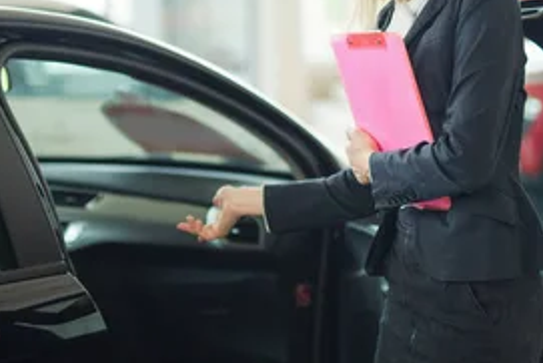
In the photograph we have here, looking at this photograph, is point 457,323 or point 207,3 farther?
point 207,3

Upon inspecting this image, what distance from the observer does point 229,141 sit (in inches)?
207

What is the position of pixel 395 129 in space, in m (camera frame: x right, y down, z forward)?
(0.20, -0.08, 2.22)

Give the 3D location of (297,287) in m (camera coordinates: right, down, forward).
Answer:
(0.05, 0.21, 2.83)

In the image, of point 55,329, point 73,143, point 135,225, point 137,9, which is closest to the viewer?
point 55,329

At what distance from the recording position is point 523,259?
2176 millimetres

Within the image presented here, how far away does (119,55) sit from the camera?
2.38 metres

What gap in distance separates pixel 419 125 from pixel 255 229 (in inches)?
31.6

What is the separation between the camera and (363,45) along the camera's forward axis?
7.15ft

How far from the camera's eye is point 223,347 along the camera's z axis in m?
3.05

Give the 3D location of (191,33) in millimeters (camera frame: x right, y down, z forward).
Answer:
(-713, -1324, 12517)

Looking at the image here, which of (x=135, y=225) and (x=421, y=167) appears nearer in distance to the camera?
(x=421, y=167)

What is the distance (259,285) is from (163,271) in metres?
0.27

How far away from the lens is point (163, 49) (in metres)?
2.45

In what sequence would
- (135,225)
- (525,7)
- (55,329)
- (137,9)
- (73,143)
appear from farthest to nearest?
(137,9)
(73,143)
(135,225)
(525,7)
(55,329)

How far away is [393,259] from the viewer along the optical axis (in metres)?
2.28

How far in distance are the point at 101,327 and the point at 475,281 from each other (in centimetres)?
58

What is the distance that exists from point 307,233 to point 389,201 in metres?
0.63

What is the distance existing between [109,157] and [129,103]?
7.13 feet

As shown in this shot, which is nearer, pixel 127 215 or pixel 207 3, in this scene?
pixel 127 215

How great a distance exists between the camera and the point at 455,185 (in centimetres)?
208

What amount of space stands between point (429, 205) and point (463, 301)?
0.52ft

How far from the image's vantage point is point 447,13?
2.15 meters
